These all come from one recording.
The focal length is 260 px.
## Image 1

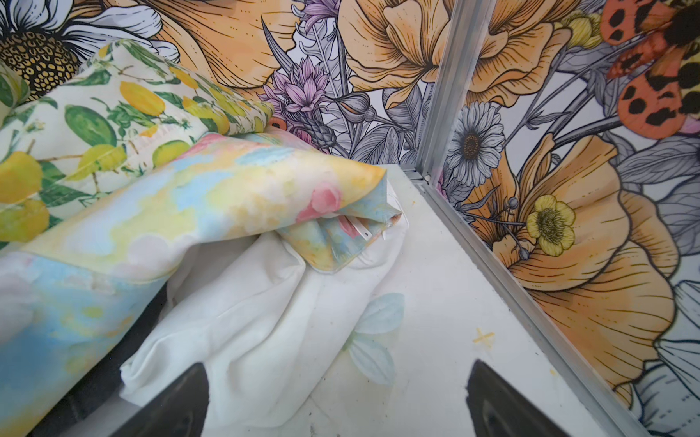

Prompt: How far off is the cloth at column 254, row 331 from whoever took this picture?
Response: 167 mm.

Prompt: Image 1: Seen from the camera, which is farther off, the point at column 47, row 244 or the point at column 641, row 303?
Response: The point at column 641, row 303.

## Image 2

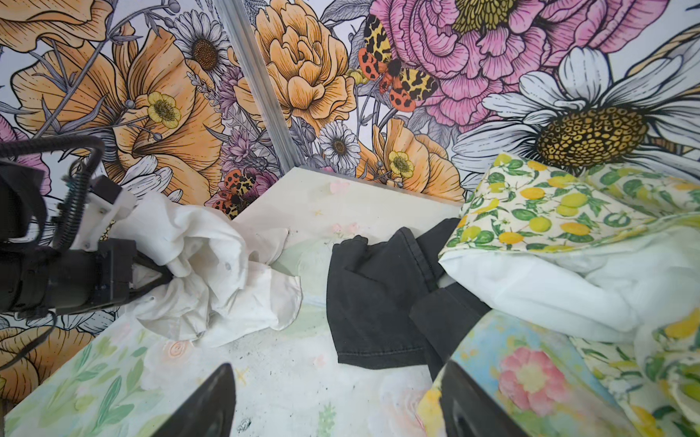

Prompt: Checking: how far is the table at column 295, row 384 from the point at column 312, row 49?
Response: 555 mm.

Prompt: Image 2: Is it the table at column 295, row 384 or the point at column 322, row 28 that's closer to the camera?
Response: The table at column 295, row 384.

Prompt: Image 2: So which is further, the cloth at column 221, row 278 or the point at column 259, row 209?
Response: The point at column 259, row 209.

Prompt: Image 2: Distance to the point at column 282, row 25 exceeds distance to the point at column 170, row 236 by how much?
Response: 225 mm.

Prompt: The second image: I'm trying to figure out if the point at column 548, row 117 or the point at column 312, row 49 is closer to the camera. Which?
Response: The point at column 548, row 117.

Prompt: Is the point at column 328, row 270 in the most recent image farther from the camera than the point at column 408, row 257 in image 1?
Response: Yes.

